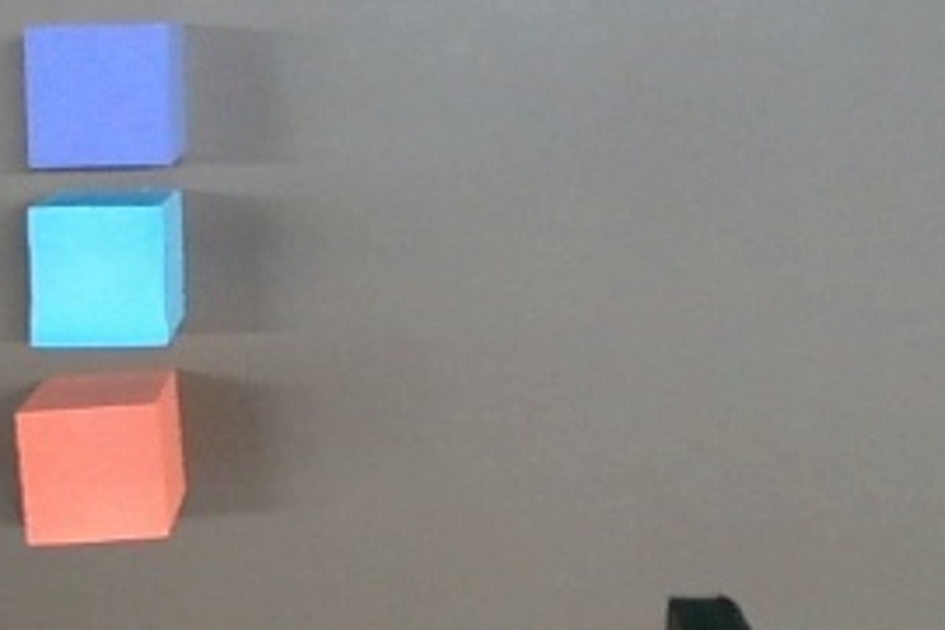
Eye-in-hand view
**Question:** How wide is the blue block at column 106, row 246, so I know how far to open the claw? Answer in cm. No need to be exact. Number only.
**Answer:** 7

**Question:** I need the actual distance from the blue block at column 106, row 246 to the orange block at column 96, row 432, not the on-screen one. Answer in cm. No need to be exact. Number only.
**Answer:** 8

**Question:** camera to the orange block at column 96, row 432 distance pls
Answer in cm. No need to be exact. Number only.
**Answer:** 59

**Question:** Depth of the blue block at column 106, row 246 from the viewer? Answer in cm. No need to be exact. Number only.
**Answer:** 59

